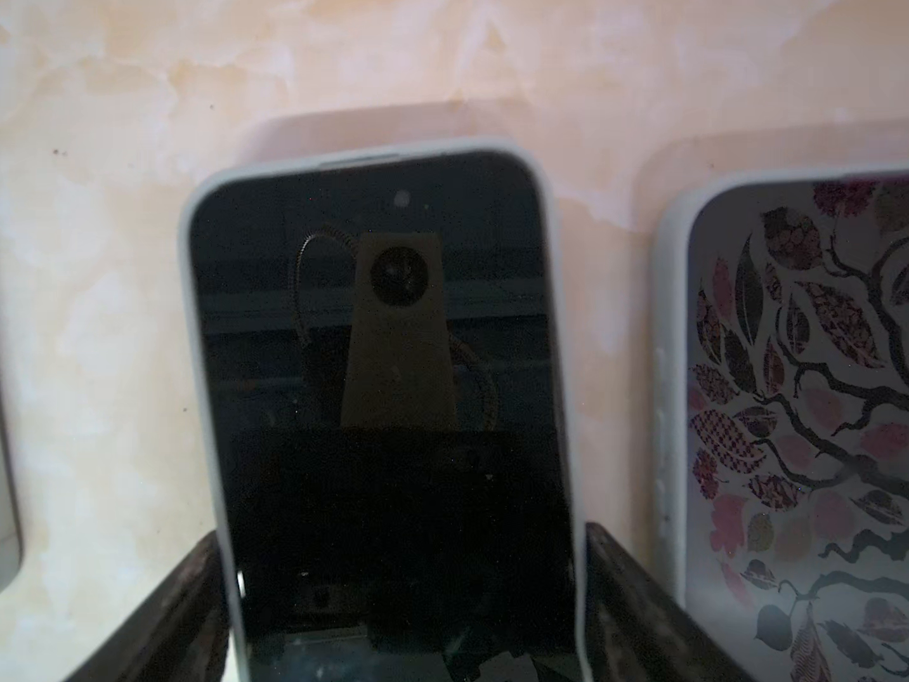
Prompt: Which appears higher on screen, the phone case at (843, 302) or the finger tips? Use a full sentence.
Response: The phone case at (843, 302) is higher in the picture.

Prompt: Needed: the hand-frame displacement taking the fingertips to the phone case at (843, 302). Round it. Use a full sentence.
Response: My fingers reach the phone case at (843, 302) once I move 3 in right, 2 in up and 0 in forward.

